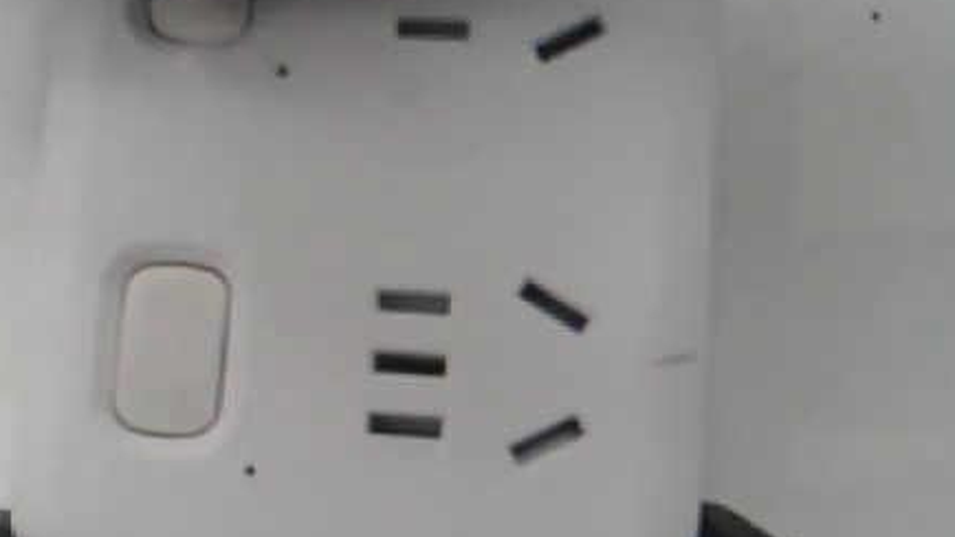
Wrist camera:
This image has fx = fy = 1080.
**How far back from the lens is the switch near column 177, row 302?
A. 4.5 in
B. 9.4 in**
A

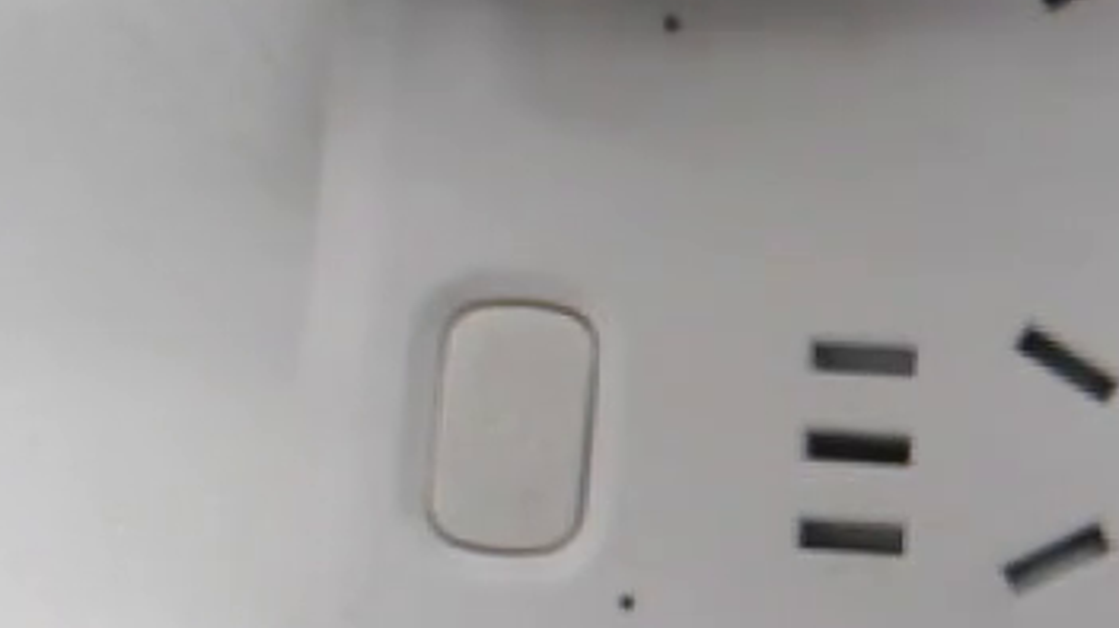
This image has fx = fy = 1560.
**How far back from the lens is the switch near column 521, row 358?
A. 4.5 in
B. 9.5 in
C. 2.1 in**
A

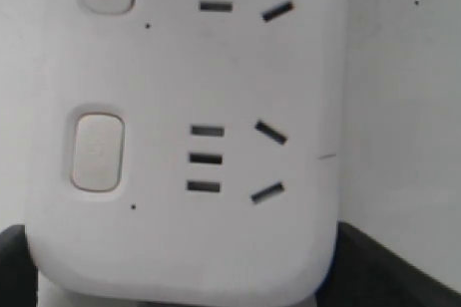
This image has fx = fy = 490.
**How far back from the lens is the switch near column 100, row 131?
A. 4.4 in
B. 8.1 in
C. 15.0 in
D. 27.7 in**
A

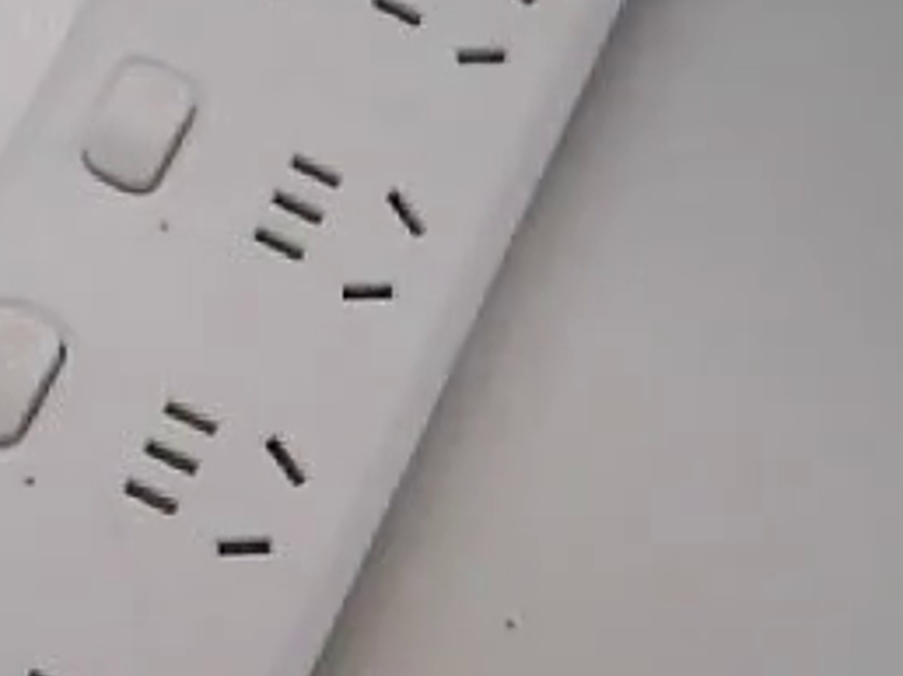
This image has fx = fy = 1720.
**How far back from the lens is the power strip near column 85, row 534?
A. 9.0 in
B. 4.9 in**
A

